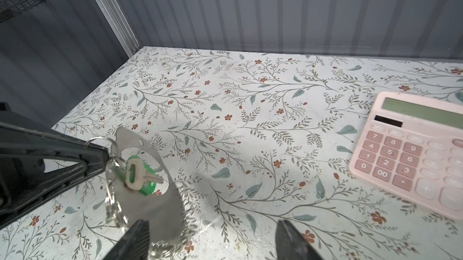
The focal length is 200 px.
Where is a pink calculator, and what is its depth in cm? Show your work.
Location: (418, 146)
Endpoints: (406, 199), (437, 99)
Span in the image = sqrt((437 - 406)^2 + (199 - 99)^2) = 105 px
Real span: about 14.8 cm
Depth = focal length * real span / span in the image = 200 * 14.8 / 105 = 28.2 cm
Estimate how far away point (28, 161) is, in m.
0.150
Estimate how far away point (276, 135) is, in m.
0.374
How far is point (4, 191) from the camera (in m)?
0.134
